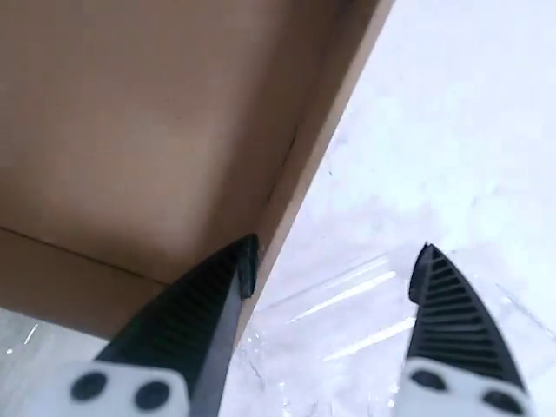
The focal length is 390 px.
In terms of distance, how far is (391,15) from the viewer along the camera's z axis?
0.520 ft

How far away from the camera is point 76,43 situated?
0.152 m

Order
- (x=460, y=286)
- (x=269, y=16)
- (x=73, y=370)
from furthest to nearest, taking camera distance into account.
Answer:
(x=269, y=16), (x=460, y=286), (x=73, y=370)

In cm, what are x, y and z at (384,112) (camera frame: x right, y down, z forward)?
(4.3, -4.1, 16.9)

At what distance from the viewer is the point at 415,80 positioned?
16.6 centimetres

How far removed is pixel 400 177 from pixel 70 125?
0.143m

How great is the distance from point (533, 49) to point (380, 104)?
0.223ft

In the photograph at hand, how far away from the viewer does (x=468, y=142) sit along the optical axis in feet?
0.573

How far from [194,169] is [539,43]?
155mm

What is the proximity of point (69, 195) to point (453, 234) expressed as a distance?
0.574ft

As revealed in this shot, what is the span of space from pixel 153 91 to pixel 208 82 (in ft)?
0.075

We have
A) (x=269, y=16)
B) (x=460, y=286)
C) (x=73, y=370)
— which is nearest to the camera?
(x=73, y=370)

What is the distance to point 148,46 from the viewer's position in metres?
0.154

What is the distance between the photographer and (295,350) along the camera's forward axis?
199 millimetres

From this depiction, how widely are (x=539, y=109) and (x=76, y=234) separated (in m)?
0.212

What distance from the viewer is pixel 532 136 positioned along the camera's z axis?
0.176m

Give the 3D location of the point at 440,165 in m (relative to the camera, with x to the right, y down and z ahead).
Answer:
(0.070, -0.019, 0.177)

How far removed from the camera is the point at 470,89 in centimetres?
16.8

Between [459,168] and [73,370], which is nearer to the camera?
[73,370]

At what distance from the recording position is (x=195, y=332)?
0.092 metres

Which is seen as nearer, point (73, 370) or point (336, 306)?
point (73, 370)

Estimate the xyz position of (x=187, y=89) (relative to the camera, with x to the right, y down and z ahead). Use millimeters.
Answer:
(-40, -49, 159)
